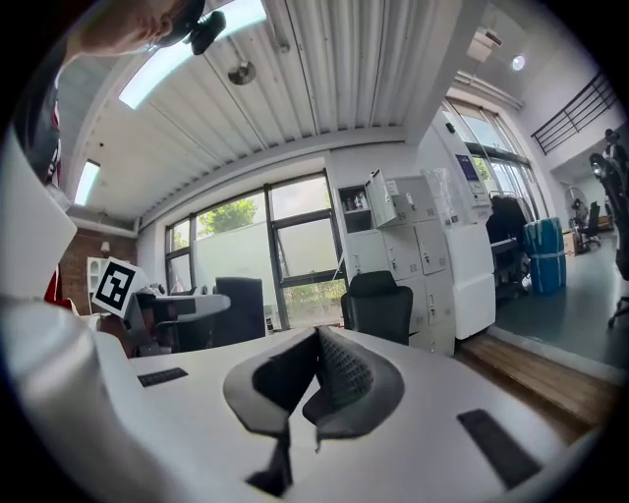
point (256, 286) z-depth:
22.8 centimetres
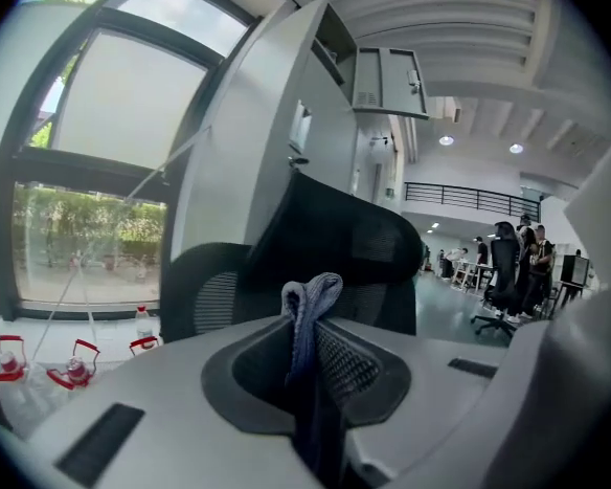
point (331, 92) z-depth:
32.0 centimetres
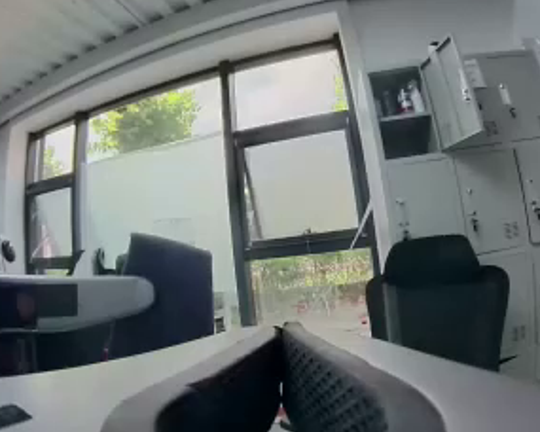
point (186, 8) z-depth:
192.0 centimetres
